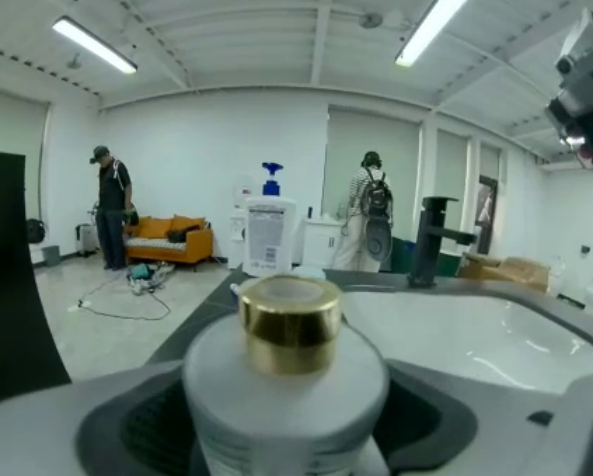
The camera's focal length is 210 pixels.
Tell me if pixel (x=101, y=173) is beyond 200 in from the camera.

Nope

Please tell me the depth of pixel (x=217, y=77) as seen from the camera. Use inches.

102.9 in

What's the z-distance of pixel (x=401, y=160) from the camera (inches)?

123.1 in

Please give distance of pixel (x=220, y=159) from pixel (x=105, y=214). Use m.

1.729 m

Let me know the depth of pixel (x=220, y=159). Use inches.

115.5 in

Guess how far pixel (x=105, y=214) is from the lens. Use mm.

2082 mm

